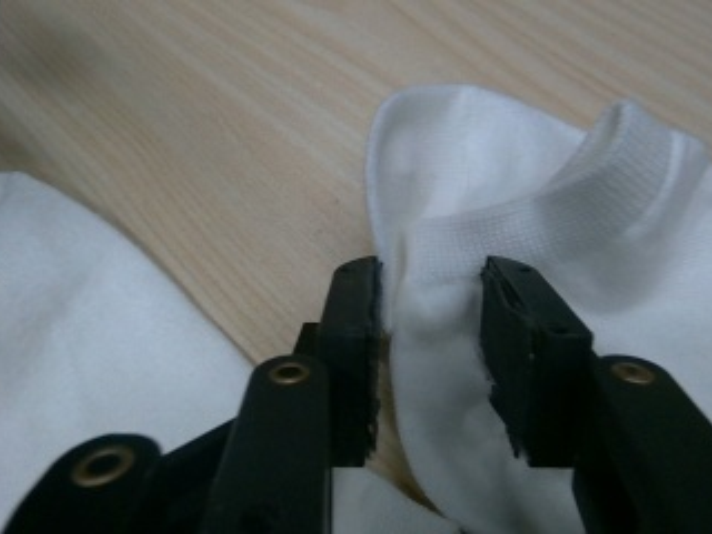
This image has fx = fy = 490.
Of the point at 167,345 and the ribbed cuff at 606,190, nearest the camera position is the ribbed cuff at 606,190.
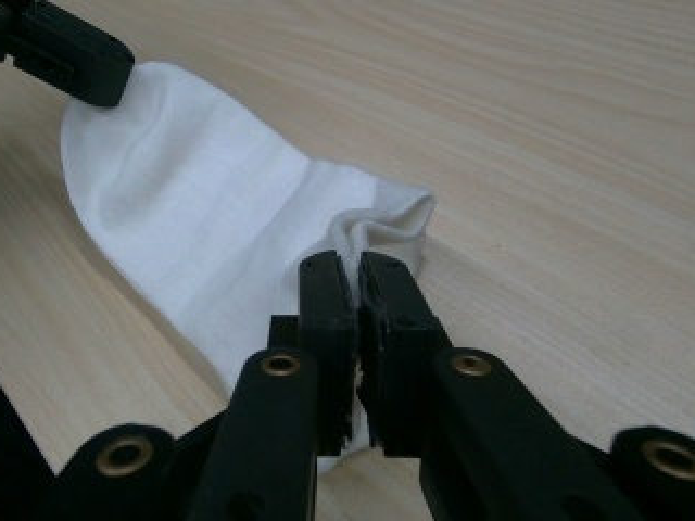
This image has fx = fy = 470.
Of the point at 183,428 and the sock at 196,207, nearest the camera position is the point at 183,428.
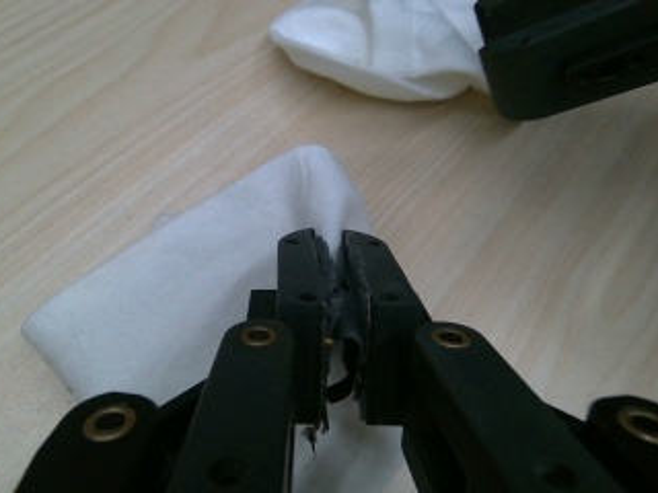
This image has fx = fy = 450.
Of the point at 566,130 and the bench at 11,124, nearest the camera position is the bench at 11,124.
